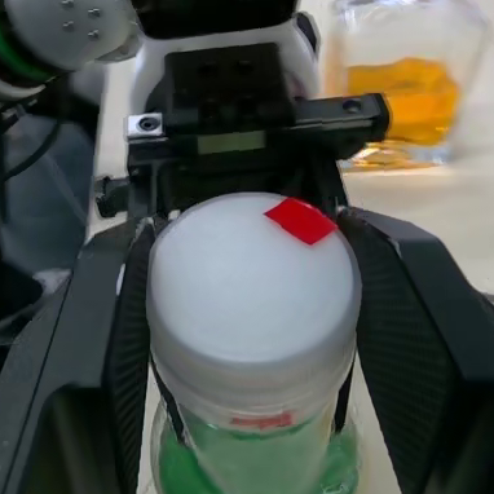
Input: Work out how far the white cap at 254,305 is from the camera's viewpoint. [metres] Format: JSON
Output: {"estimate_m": 0.080}
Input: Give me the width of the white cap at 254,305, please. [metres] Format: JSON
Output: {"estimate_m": 0.034}
